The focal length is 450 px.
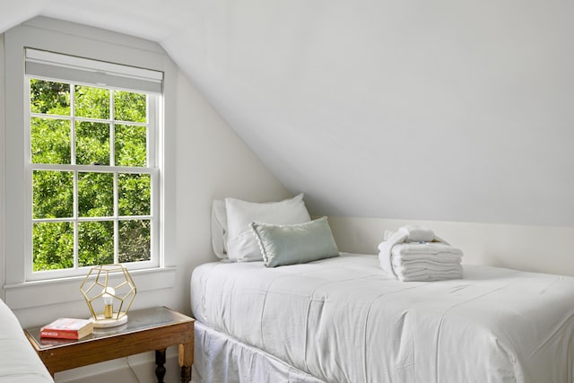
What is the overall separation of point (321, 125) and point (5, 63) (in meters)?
1.81

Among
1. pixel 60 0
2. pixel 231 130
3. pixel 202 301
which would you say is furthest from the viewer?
pixel 231 130

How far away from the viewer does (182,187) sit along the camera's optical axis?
312 centimetres

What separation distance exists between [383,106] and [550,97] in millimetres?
783

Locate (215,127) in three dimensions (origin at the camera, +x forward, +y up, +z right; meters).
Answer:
(3.32, 0.47, -0.53)

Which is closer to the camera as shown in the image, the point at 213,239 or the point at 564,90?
the point at 564,90

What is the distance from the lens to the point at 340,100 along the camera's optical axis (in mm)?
2498

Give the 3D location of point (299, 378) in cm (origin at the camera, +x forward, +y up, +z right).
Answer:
(213, -89, 6)

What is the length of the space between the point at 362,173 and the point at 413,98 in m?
0.83

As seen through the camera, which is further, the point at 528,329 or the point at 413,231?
the point at 413,231

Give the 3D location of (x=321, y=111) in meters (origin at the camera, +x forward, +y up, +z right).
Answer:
(2.67, 0.48, 0.21)

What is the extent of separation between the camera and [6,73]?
2.45m

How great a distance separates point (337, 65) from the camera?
2.29 metres

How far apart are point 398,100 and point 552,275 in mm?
1199

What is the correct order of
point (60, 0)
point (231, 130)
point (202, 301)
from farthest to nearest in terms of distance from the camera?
1. point (231, 130)
2. point (202, 301)
3. point (60, 0)

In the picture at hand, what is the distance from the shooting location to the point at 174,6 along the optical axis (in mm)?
2414

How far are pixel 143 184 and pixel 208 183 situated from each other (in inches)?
18.1

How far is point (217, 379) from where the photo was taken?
2660 mm

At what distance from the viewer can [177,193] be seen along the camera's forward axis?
3.09 m

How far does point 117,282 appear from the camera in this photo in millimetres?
2809

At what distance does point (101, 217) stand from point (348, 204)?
1737 mm

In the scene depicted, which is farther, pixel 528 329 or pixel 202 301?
pixel 202 301

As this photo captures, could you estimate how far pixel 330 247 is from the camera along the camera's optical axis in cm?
304
